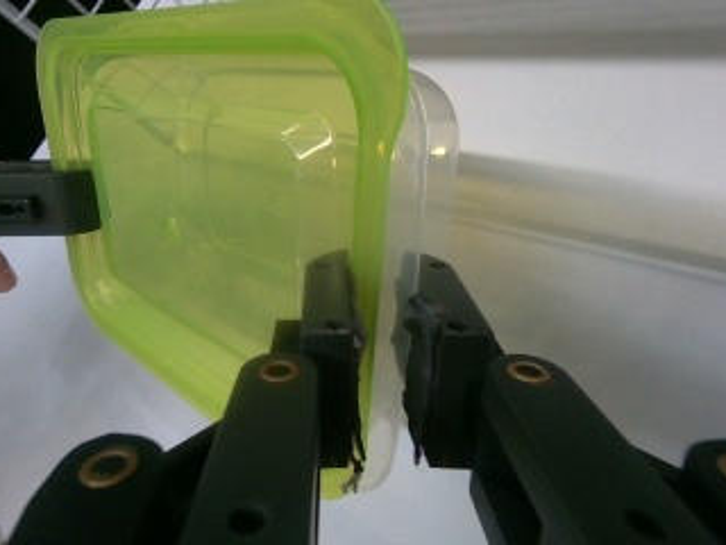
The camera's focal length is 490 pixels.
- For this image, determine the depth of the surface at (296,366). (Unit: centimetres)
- Roughly 7.1 cm
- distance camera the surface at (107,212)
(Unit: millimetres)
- Roughly 179 mm
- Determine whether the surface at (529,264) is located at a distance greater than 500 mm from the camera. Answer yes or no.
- No
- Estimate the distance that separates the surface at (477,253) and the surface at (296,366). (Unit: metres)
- Roughly 0.152 m
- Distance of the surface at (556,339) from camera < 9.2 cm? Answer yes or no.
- No
